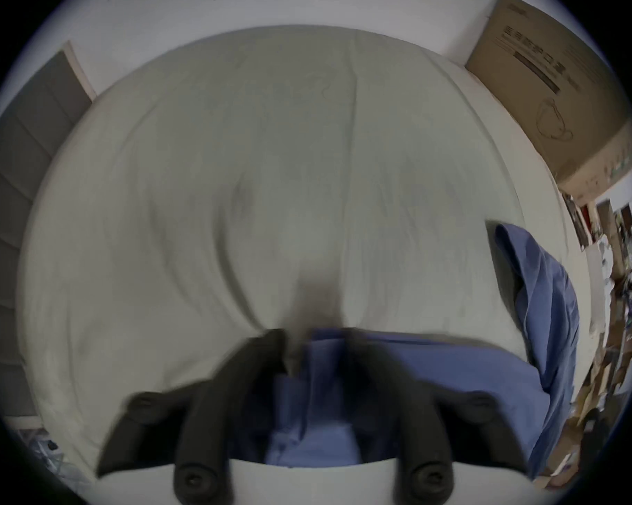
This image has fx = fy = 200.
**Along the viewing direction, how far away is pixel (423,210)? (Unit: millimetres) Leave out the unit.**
130

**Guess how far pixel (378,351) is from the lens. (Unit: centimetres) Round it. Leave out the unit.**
8

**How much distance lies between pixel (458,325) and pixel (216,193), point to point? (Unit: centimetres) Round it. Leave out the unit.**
19

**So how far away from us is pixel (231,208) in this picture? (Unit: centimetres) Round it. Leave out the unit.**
12

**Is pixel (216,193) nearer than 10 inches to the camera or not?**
yep

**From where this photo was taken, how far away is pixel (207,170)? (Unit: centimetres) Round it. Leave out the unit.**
13

